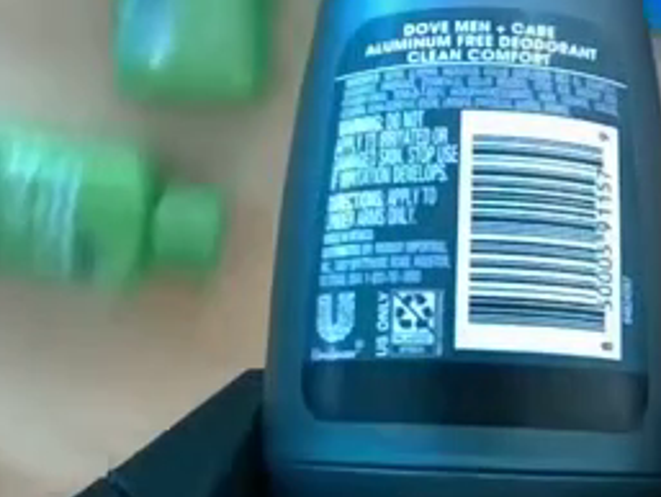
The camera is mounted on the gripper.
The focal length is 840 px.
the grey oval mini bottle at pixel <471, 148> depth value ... 0.080 metres
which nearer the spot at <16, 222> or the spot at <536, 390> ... the spot at <536, 390>
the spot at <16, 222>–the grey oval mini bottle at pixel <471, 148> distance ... 0.152 metres
